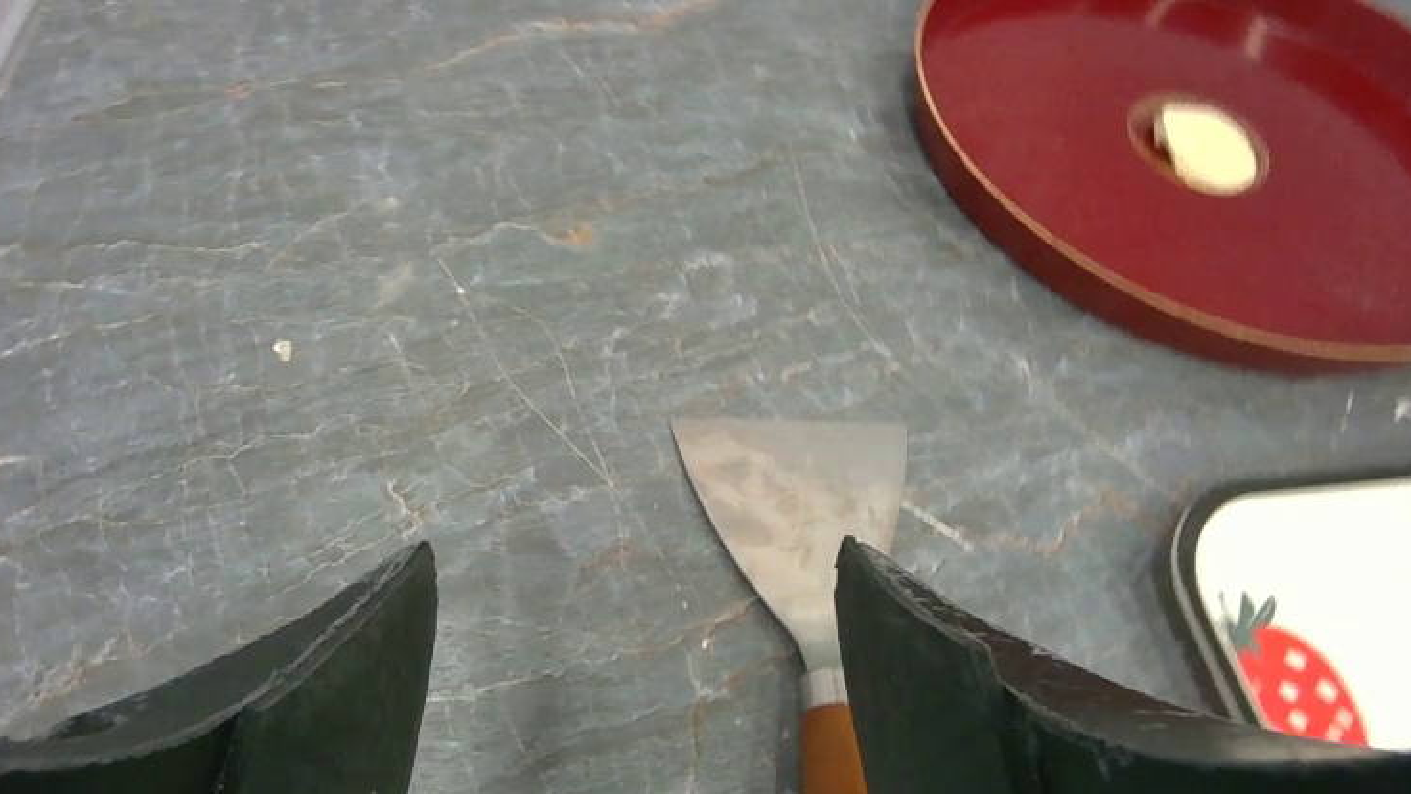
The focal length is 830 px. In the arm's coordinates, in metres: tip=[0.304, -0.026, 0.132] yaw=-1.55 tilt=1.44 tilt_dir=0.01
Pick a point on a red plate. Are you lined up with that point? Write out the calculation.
Red plate: pixel (1285, 277)
Spot straight below the gripper: (625, 737)
Gap right in the image ≈ 0.292 m
Gap up in the image ≈ 0.201 m
Image right, in the arm's axes = (cos(yaw), sin(yaw)) = (cos(-1.55), sin(-1.55)) = (0.021, -1.000)
Image up, in the arm's axes = (-sin(yaw), cos(yaw)) = (1.000, 0.021)
Move = gap right × image right + gap up × image up = 0.292 × (0.021, -1.000) + 0.201 × (1.000, 0.021) = (0.207, -0.288) m
Goal = tip + move = (0.304, -0.026) + (0.207, -0.288) = (0.511, -0.314) m
Length of the move = √(0.207² + (-0.288)²) = 0.355 m
Lined up (within 0.02 m)? 0.355 ≥ 0.02, so no
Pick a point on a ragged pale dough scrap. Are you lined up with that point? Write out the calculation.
Ragged pale dough scrap: pixel (1199, 135)
Spot straight below the gripper: (625, 737)
Gap right in the image ≈ 0.278 m
Gap up in the image ≈ 0.287 m
Image right, in the arm's axes = (cos(yaw), sin(yaw)) = (cos(-1.55), sin(-1.55)) = (0.021, -1.000)
Image up, in the arm's axes = (-sin(yaw), cos(yaw)) = (1.000, 0.021)
Move = gap right × image right + gap up × image up = 0.278 × (0.021, -1.000) + 0.287 × (1.000, 0.021) = (0.293, -0.272) m
Goal = tip + move = (0.304, -0.026) + (0.293, -0.272) = (0.597, -0.298) m
Length of the move = √(0.293² + (-0.272)²) = 0.400 m
Lined up (within 0.02 m)? 0.400 ≥ 0.02, so no
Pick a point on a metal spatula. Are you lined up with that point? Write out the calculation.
Metal spatula: pixel (798, 480)
Spot straight below the gripper: (625, 737)
Gap right in the image ≈ 0.061 m
Gap up in the image ≈ 0.090 m
Image right, in the arm's axes = (cos(yaw), sin(yaw)) = (cos(-1.55), sin(-1.55)) = (0.021, -1.000)
Image up, in the arm's axes = (-sin(yaw), cos(yaw)) = (1.000, 0.021)
Move = gap right × image right + gap up × image up = 0.061 × (0.021, -1.000) + 0.090 × (1.000, 0.021) = (0.091, -0.059) m
Goal = tip + move = (0.304, -0.026) + (0.091, -0.059) = (0.395, -0.085) m
Length of the move = √(0.091² + (-0.059)²) = 0.108 m
Lined up (within 0.02 m)? 0.108 ≥ 0.02, so no
